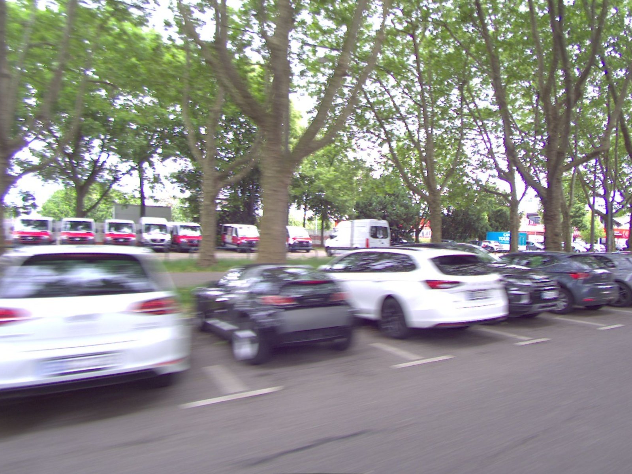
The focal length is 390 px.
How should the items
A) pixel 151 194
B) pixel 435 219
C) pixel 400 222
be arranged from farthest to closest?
pixel 400 222 > pixel 151 194 > pixel 435 219

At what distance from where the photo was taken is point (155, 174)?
42529mm

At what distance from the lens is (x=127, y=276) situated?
342 cm

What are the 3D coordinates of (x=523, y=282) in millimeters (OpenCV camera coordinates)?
(3875, 820, 7213)

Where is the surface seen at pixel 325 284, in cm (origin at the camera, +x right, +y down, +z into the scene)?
(13, 61, 517)

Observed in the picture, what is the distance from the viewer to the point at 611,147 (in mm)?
32595

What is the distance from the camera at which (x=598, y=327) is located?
6875 mm

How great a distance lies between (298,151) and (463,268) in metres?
5.71

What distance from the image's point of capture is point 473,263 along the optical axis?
238 inches

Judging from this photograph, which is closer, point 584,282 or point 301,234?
point 584,282

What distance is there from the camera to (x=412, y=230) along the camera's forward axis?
50.2 meters

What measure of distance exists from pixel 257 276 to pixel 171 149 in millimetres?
28364

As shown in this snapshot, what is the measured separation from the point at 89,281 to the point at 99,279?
0.08 m

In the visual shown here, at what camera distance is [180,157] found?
36.0 meters

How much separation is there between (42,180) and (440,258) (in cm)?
4495

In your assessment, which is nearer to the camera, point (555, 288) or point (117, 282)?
point (117, 282)

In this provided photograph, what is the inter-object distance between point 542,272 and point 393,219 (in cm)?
3824

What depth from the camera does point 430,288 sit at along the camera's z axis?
18.9 ft

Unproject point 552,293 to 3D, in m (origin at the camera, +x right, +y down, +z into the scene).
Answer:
(4.68, 1.08, 7.63)

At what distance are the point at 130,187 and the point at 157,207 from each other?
6735 mm

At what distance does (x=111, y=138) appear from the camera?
2763cm

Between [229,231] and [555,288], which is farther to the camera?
[229,231]

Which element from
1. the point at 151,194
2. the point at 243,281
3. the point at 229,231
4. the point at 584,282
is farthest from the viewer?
the point at 151,194
